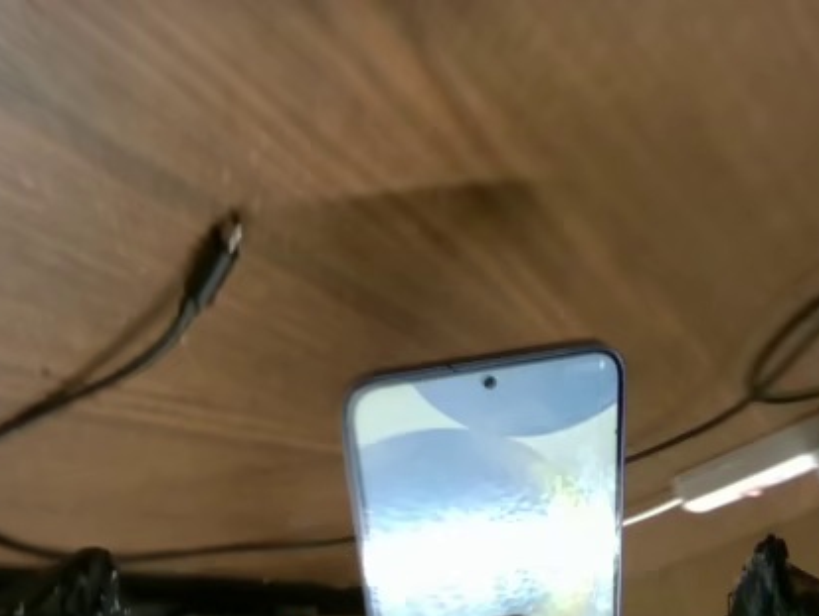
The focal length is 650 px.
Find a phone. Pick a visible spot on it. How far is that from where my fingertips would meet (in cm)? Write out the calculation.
Where the fingertips would meet: pixel (432, 585), depth ~ 9.5 cm
Phone: pixel (483, 436), depth ~ 16.6 cm
Ahead = object depth - fingertip depth = 16.6 - 9.5 = 7.1 cm
Right of the fingertips ~ 1.2 cm
Down from the fingertips ~ -1.3 cm
Total distance = sqrt(ahead**2 + right**2 + down**2) = sqrt(7.1**2 + 1.2**2 + (-1.3)**2) = 7.3 cm
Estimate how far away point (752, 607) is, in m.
0.09
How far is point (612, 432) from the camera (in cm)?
17.6
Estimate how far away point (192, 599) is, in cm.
45.1
